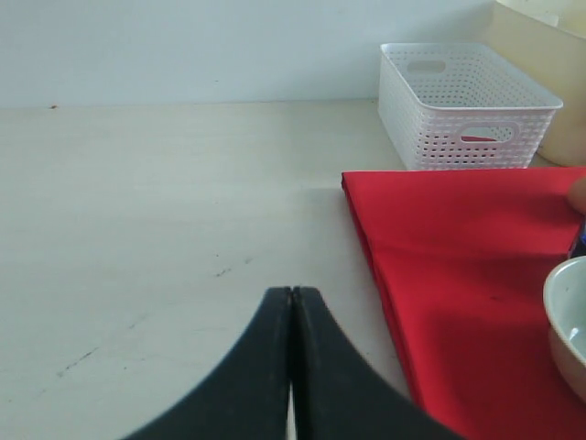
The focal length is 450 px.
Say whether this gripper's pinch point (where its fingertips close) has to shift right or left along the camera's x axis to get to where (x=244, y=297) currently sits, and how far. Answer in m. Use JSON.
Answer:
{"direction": "left", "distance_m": 0.038}

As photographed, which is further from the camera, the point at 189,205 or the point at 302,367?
the point at 189,205

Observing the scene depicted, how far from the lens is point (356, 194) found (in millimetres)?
443

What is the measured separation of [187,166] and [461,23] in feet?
1.441

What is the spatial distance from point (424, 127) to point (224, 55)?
12.42 inches

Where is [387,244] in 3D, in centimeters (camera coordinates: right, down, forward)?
(8.3, 3.8, 38.7)

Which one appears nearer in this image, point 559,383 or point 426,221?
point 559,383

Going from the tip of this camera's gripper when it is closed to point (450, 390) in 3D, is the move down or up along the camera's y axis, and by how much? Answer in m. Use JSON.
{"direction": "down", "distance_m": 0.085}

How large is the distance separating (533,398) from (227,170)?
361 millimetres

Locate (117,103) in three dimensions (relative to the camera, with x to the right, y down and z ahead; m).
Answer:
(-0.252, -0.140, 0.658)

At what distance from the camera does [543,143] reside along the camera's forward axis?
562 millimetres

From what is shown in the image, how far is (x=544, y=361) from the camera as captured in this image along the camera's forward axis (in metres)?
0.300

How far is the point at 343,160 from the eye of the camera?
54.0 cm

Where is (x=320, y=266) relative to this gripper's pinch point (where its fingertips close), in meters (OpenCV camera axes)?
(0.024, 0.025, 0.268)

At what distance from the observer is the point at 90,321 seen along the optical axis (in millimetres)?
339

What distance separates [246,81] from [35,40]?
28.0 cm

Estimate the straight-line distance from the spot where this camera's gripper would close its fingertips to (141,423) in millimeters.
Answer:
209

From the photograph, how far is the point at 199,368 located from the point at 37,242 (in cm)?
21.1

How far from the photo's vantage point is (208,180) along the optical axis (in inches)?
19.64

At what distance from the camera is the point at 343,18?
625 mm

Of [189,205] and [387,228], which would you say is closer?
[387,228]

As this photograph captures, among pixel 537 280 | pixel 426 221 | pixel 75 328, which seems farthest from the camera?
pixel 426 221

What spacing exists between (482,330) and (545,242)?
0.428 ft

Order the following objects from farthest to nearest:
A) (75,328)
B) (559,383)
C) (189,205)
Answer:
1. (189,205)
2. (75,328)
3. (559,383)

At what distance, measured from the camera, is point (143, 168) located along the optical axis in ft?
1.703

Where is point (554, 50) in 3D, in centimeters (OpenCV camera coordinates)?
(30.6, -17.3, 53.0)

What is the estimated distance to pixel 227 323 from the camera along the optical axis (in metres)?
0.337
